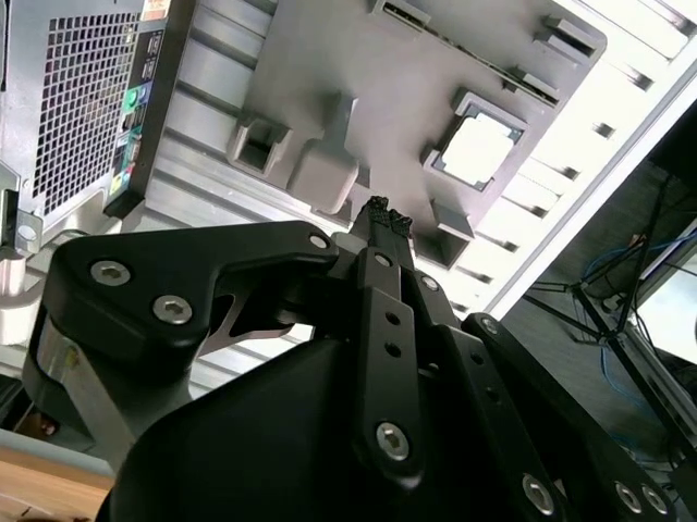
I'm curious how wide the grey holder block near (257, 146) is.
3.7 centimetres

the depth at the grey holder block near (257, 146)?
33.3 centimetres

